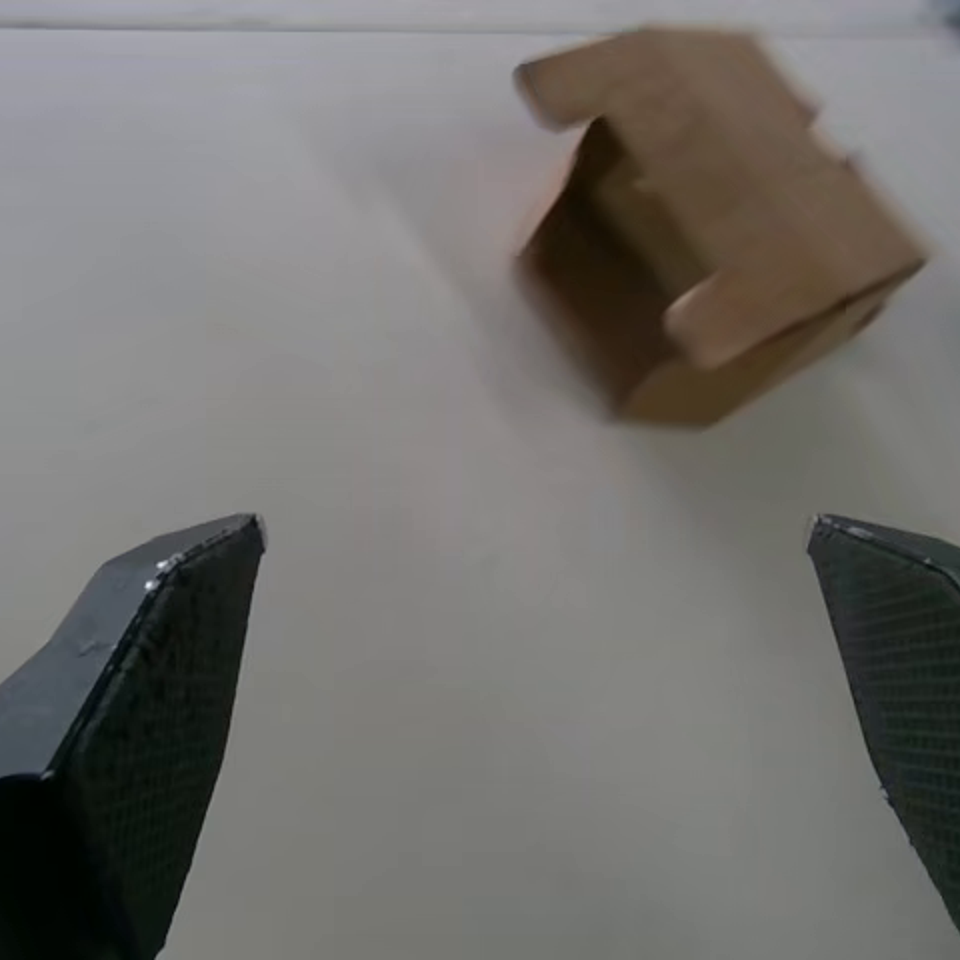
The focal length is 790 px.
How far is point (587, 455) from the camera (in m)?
0.233
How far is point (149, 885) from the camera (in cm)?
6.6
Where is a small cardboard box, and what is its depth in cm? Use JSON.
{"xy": [709, 251], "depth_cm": 21.5}
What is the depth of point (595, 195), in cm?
26.0
